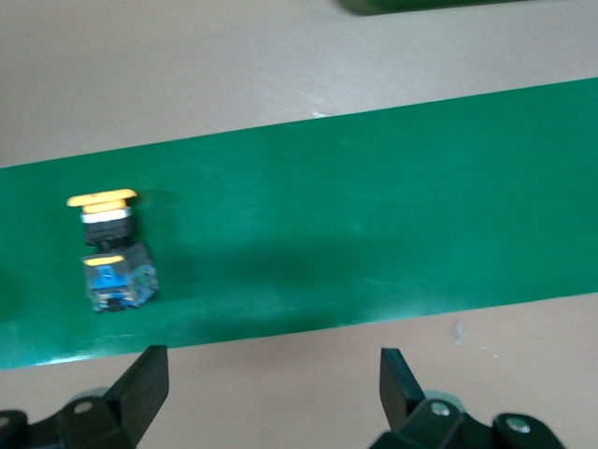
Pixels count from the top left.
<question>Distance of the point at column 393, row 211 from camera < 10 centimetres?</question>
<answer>No</answer>
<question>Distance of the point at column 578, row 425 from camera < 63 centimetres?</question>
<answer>Yes</answer>
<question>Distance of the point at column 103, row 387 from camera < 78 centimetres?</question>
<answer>Yes</answer>
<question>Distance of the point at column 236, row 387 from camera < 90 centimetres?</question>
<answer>Yes</answer>
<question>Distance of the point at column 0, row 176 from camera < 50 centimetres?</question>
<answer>Yes</answer>
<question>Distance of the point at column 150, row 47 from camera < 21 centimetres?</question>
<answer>No</answer>
